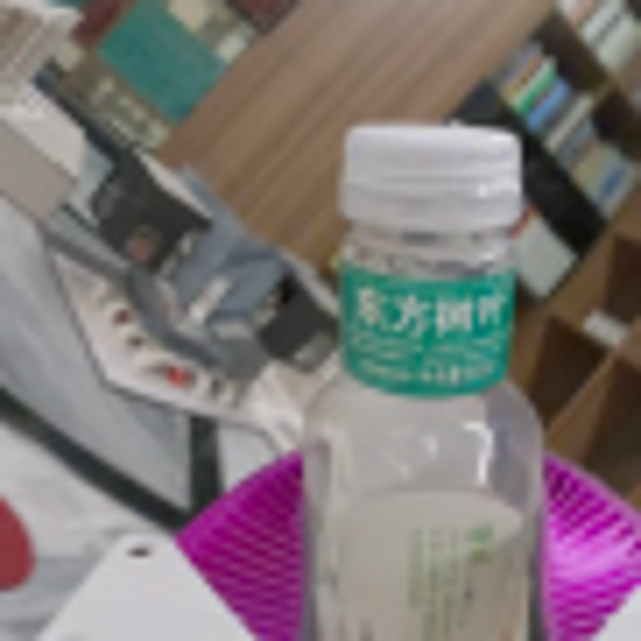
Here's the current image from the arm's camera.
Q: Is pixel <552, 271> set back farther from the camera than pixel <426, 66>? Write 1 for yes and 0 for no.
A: 1
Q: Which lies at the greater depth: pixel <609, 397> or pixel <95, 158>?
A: Pixel <609, 397>.
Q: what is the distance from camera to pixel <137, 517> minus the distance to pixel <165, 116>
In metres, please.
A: -1.68 m, approximately.
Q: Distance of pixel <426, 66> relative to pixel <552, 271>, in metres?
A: Estimated: 1.11 m.
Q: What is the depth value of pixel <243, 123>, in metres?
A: It's about 2.19 m away.
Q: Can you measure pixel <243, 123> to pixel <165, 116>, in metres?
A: Looks like 0.30 m.
